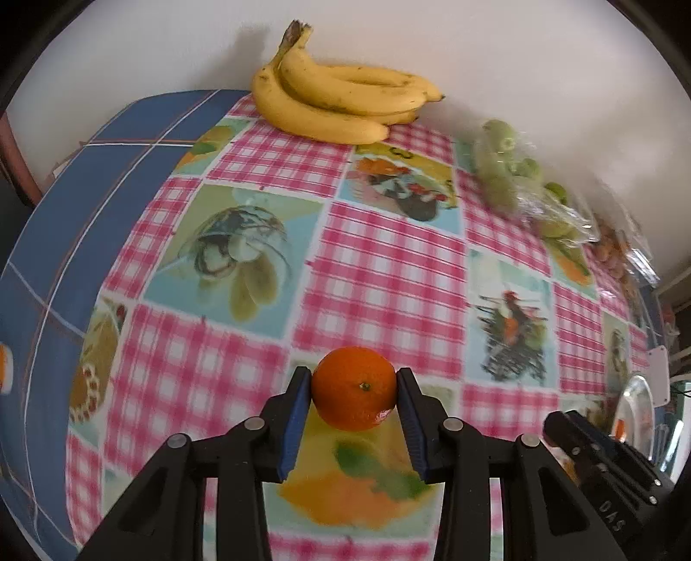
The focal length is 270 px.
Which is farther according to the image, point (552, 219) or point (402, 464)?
point (552, 219)

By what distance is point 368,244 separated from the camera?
0.196 metres

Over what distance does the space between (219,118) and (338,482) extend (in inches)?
15.00

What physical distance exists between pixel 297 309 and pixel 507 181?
0.725 ft

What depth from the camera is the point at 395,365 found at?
0.549ft

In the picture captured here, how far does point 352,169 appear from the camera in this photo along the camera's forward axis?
0.226 metres

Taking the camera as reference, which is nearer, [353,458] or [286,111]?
[353,458]

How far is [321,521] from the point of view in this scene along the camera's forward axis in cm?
12.1

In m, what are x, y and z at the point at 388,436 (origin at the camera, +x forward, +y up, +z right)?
(0.150, -0.083, 0.024)

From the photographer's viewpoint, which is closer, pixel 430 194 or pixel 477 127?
pixel 430 194

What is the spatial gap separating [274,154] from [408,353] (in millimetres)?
215

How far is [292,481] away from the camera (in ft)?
0.424

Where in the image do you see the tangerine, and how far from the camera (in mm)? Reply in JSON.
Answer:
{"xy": [354, 389], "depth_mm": 97}

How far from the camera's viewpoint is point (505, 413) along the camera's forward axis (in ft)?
0.549

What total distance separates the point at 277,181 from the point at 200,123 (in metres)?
0.167

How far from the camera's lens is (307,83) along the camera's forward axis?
0.637 feet

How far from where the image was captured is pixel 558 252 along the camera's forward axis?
0.249 m

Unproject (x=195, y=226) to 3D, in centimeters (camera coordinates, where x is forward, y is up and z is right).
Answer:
(17.6, 6.0, -12.1)
